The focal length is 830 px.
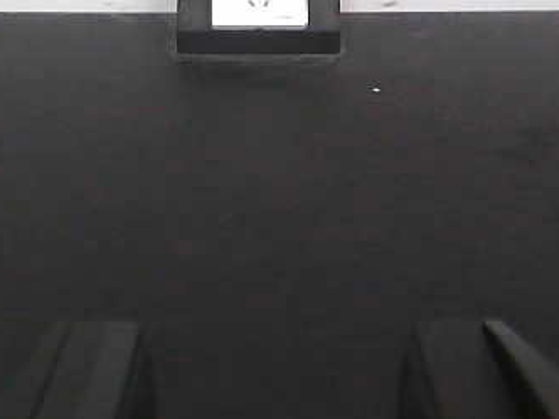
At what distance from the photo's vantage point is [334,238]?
538 mm

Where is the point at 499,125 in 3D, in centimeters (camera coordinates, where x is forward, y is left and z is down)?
(64.7, -17.1, -6.6)

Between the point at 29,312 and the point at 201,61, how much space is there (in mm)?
318

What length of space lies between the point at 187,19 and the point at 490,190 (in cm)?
31.3

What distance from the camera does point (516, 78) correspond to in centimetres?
70.7

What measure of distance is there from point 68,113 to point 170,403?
0.992 feet

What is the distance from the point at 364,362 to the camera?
1.493 feet

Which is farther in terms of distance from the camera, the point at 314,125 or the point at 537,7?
the point at 537,7

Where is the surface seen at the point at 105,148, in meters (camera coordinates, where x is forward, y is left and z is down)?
(0.616, 0.129, -0.045)

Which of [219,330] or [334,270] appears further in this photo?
[334,270]

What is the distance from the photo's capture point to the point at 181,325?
1.560 feet

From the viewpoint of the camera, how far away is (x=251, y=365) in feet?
1.486

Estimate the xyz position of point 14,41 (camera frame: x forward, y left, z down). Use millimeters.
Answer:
(749, 241, -153)

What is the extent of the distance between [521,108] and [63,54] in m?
0.394

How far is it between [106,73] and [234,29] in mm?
117

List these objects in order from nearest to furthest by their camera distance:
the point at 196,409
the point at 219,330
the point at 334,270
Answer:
the point at 196,409 → the point at 219,330 → the point at 334,270

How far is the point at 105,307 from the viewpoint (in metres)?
0.486

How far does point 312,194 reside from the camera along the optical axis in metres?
0.575

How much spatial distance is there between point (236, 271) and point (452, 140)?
0.710ft

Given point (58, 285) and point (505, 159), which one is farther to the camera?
point (505, 159)

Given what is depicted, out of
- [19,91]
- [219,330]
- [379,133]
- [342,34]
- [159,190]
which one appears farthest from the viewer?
[342,34]

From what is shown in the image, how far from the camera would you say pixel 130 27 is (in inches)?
30.46

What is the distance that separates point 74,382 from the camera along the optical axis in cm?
10.2
